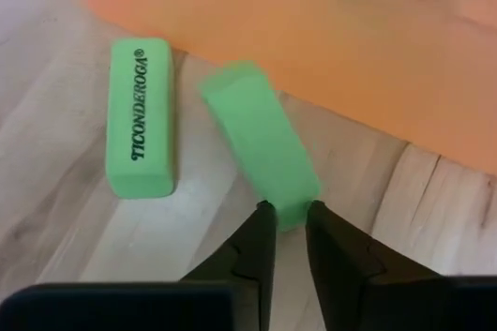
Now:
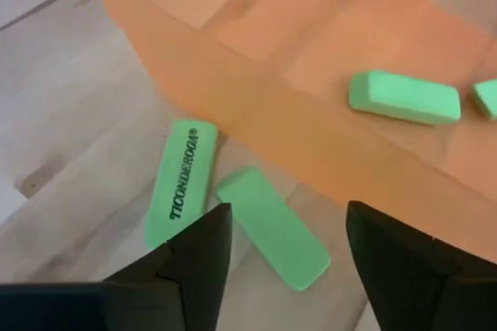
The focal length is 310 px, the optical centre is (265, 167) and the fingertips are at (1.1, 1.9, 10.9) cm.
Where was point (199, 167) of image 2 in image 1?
[155, 94]
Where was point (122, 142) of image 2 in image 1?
[60, 84]
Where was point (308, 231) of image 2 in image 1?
[299, 145]
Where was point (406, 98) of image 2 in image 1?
out of view
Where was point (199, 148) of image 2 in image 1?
[151, 71]
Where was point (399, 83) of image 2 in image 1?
out of view
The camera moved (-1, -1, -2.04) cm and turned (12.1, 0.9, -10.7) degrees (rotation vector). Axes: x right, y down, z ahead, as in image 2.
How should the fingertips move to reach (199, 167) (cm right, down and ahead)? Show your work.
Match in image 1: (155, 94)
Lens distortion: small
With the camera's turn undone = (155, 94) rotated by (-12.1, -0.9, 10.7) degrees = (162, 141)
Disparity in x = 162 - 199 = -37 px
Pixels from centre = 162 - 265 = -103 px
Depth = (focal length × move right - pixels from centre × move ahead) / disparity = (310 × (-1) - (-103) × (-2.04)) / (-37) = (-310 - 210.12) / (-37) = -520.12 / (-37) = 14.1 cm
Right of the camera = (x - centre x) × depth / focal length = (199 - 265) × 14.1 / 310 = -3.0 cm
Down from the camera = (y - centre y) × depth / focal length = (167 - 167) × 14.1 / 310 = 0.0 cm
Offset = (right, down, depth) - fingertips = (-3.0, 0.0, 14.1) - (1.1, 1.9, 10.9) = (-4.1, -1.9, 3.2) cm
Is that point where the fingertips would close? no
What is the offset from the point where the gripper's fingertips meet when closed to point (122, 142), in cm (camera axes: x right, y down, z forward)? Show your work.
Match in image 1: (60, 84)
Lens distortion: small
With the camera's turn undone = (60, 84) rotated by (-12.1, -0.9, 10.7) degrees = (75, 115)
Disparity in x = 75 - 122 = -47 px
Pixels from centre = 75 - 265 = -190 px
Depth = (focal length × move right - pixels from centre × move ahead) / disparity = (310 × (-1) - (-190) × (-2.04)) / (-47) = (-310 - 387.6) / (-47) = -697.6 / (-47) = 14.8 cm
Right of the camera = (x - centre x) × depth / focal length = (122 - 265) × 14.8 / 310 = -6.8 cm
Down from the camera = (y - centre y) × depth / focal length = (142 - 167) × 14.8 / 310 = -1.2 cm
Offset = (right, down, depth) - fingertips = (-6.8, -1.2, 14.8) - (1.1, 1.9, 10.9) = (-7.9, -3.1, 3.9) cm
Is that point where the fingertips would close? no
